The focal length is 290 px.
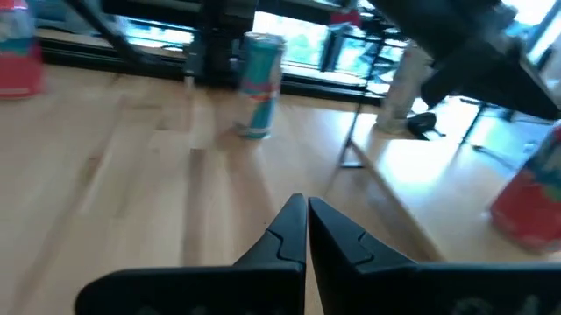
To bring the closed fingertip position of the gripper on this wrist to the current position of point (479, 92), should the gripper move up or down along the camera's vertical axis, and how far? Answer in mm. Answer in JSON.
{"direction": "up", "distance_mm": 77}

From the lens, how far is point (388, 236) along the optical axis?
305mm

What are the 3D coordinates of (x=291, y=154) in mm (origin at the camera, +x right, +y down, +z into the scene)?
(8, -6, 396)

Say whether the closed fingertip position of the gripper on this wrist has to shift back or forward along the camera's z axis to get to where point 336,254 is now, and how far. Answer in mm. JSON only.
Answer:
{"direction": "back", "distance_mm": 41}

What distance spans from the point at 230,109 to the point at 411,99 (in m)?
0.314

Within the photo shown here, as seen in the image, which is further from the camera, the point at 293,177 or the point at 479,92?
the point at 293,177

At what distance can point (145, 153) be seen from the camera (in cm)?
32.8

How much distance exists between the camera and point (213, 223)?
0.875 feet

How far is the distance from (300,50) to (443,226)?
3.436 metres

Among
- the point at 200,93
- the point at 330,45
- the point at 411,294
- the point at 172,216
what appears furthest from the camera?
the point at 330,45

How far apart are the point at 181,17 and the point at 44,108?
0.573 meters

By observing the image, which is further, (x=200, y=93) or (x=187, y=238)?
(x=200, y=93)

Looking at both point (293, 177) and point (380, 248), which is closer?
point (380, 248)

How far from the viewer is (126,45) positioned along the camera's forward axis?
0.474 meters

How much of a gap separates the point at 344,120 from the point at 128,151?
0.368m

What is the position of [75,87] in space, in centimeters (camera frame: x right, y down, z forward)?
(-31.2, -10.5, 41.7)

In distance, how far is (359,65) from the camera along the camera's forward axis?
11.944 feet

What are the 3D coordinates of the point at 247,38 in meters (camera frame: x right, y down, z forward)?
(-0.046, -0.145, 0.343)

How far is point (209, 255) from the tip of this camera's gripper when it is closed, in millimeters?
161

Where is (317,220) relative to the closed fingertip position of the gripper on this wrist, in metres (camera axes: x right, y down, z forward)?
(-0.001, 0.000, -0.027)

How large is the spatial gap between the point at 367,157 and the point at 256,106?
158 mm

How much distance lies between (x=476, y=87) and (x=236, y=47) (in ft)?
1.314

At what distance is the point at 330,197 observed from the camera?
0.338 m

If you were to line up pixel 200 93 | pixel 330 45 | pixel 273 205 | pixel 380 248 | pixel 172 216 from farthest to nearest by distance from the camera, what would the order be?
pixel 330 45 > pixel 200 93 > pixel 273 205 > pixel 172 216 > pixel 380 248

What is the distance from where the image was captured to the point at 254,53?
0.344 metres

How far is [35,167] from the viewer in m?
0.273

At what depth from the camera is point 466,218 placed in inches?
11.28
